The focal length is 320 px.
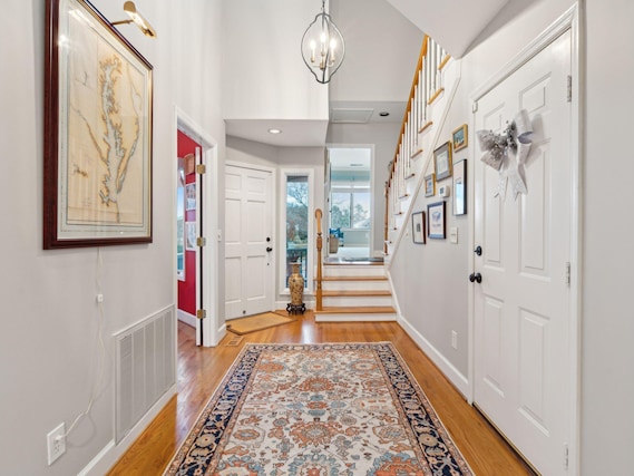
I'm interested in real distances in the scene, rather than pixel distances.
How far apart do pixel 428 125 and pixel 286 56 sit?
1.86m

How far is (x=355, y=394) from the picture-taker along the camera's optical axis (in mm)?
2341

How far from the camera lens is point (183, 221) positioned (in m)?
4.25

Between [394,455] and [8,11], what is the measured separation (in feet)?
8.19

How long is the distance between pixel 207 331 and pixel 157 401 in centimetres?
131

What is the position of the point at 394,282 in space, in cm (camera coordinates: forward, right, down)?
(443, 109, 62)

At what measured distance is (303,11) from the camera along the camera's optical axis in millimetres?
3695

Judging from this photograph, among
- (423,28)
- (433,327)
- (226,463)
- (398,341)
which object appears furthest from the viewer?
(398,341)

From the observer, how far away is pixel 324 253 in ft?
19.0

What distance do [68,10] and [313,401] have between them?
2.48m

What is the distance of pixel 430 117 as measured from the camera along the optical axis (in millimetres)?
3168

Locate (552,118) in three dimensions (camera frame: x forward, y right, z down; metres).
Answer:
(1.45, 1.08, -0.55)

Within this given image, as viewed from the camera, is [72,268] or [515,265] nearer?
[72,268]

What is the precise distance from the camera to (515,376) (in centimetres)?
174

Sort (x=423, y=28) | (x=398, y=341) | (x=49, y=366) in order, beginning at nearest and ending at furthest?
(x=49, y=366)
(x=423, y=28)
(x=398, y=341)

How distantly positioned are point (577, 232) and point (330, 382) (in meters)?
1.95

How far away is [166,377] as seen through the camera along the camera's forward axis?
2.23 metres

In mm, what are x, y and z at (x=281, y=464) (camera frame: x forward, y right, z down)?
(1637, -183, 1165)

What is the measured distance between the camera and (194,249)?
401 cm

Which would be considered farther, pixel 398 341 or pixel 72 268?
pixel 398 341

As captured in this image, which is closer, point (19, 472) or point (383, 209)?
point (19, 472)

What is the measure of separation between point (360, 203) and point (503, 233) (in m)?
8.34

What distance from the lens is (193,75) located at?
275 cm
